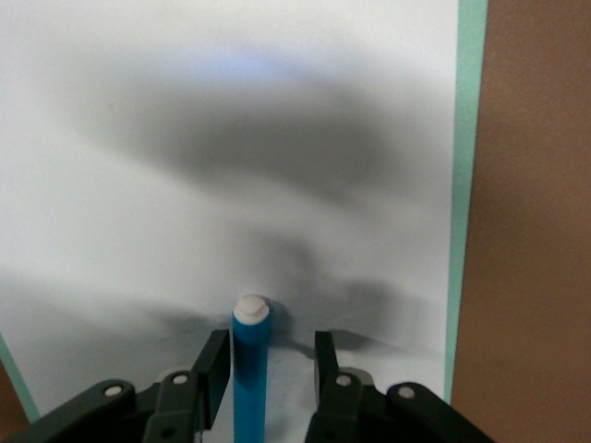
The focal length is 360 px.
Estimate how far from the lens the blue marker @ (250, 370) is. Measure in m. 0.156 m.
How far is point (488, 163) from where the picture was taken? Measure in m. 0.136 m.
is point (96, 353) nearer to camera compared to point (460, 209)
Return a boolean. False
What distance separates point (360, 66) from the camera? Measure in m. 0.124 m.
Work out how far point (281, 306) is from the camera's viewpoint. Measure in m. 0.159 m.
Quick one: depth of point (359, 107)? Measure in m. 0.129 m.
The blue marker @ (250, 370) from point (96, 353), distance? Measure in m. 0.079 m.
